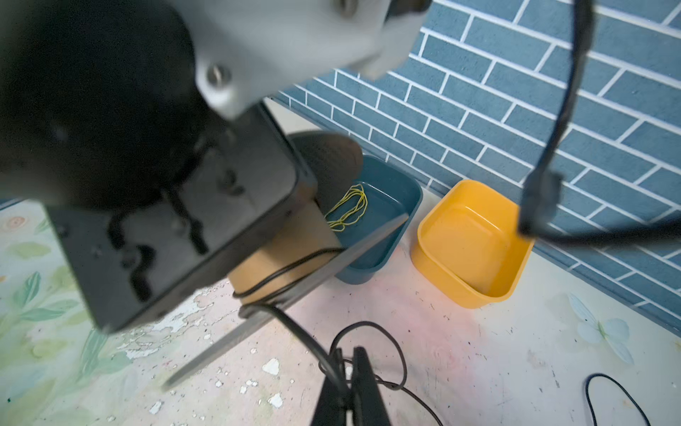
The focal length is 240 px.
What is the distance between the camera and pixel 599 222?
438 mm

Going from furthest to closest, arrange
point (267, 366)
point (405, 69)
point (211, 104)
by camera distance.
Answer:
point (405, 69)
point (267, 366)
point (211, 104)

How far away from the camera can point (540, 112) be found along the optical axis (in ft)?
1.32

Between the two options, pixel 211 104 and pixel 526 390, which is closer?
pixel 211 104

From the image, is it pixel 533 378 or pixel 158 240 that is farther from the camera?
pixel 533 378

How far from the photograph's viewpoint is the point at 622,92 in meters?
0.34

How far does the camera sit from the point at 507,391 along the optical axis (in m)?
0.34

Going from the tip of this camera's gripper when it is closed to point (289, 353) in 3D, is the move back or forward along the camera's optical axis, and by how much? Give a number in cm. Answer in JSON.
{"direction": "forward", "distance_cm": 22.7}

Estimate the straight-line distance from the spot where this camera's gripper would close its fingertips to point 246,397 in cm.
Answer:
26.9

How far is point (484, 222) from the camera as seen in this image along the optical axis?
0.52 meters

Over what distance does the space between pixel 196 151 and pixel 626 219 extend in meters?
0.63

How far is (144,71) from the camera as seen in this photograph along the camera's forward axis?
4.6 cm

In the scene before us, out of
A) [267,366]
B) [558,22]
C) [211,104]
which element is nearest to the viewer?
[211,104]

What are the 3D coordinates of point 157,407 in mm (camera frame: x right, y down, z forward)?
(-214, 194, 269)

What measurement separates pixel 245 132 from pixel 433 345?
384 millimetres

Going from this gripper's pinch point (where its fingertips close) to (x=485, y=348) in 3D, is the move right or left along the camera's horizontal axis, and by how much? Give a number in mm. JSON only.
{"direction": "right", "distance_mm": 214}

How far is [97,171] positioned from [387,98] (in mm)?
569

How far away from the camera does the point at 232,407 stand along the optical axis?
0.28 metres

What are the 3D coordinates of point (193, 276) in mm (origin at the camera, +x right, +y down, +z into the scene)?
(-40, 13, 63)

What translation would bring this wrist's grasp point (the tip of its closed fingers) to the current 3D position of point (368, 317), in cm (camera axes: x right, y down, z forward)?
(3.4, 8.4, 27.2)

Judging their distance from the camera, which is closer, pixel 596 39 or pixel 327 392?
pixel 327 392

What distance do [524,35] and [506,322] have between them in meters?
0.42

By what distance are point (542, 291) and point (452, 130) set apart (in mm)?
335

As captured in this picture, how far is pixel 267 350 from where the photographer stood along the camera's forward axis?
0.32 meters

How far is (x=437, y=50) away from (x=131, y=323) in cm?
53.8

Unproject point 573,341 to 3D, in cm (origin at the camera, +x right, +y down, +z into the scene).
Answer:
(37.7, 18.3, 39.7)

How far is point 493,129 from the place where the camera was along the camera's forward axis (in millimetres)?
453
